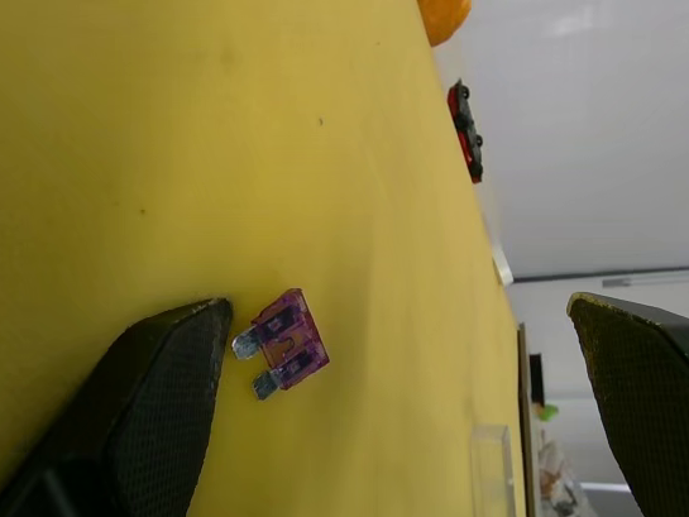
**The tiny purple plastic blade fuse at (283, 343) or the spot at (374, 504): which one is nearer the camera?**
The closer one is the tiny purple plastic blade fuse at (283, 343).

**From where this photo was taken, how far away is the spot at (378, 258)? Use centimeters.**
It's 19.8 cm away.

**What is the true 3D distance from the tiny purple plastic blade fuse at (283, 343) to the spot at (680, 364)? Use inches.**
That's roughly 2.8 in.

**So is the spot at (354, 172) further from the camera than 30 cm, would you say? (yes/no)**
no

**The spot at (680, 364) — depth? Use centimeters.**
I'd say 6.6 cm.

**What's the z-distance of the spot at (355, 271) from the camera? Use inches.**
Roughly 6.8 in from the viewpoint.

